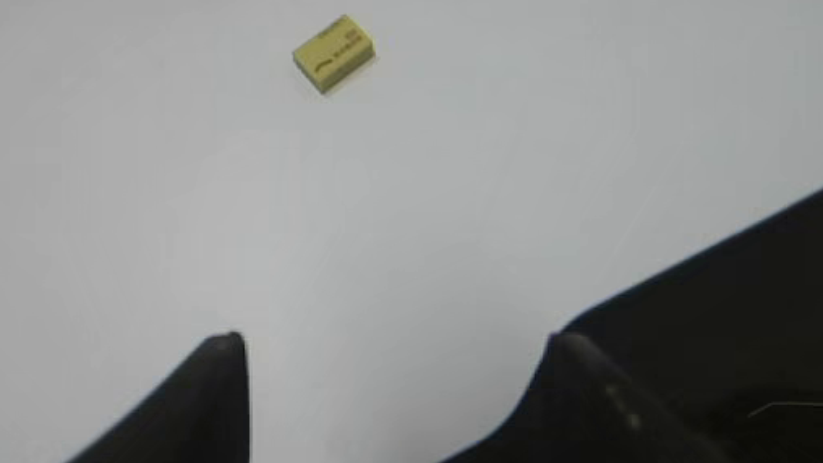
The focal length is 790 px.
**Question:** How long is a straight line from the fingertips to the yellow eraser at column 342, row 46?
[1] 12 cm
[2] 26 cm
[3] 18 cm
**Answer:** 2

